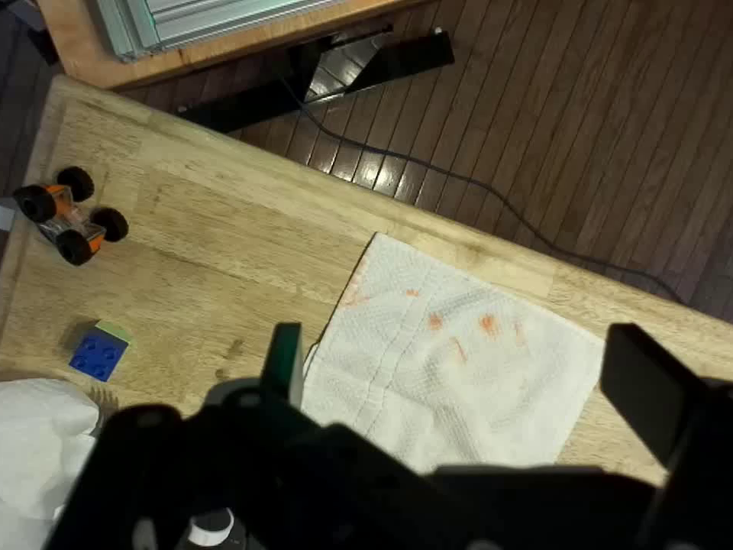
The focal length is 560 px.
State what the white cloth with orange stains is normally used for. Wiping or drying things
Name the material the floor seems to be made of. Wood
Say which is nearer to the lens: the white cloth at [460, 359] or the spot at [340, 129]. the white cloth at [460, 359]
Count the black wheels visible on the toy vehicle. Four
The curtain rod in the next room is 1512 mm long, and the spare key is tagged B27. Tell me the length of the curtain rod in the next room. The curtain rod in the next room is 1512 mm long.
